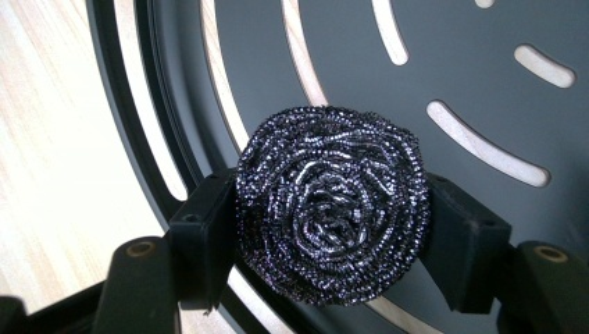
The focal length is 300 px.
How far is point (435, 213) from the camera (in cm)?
7.7
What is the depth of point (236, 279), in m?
0.14
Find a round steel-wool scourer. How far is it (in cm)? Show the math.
Position in the image: (334, 205)
Edges: (332, 107), (332, 302)
Apparent size = 302 - 107 = 195 px
Physical size ≈ 4.6 cm
Depth = focal length · physical size / apparent size = 300 · 4.6 / 195 = 7.1 cm
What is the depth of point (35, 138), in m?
0.17
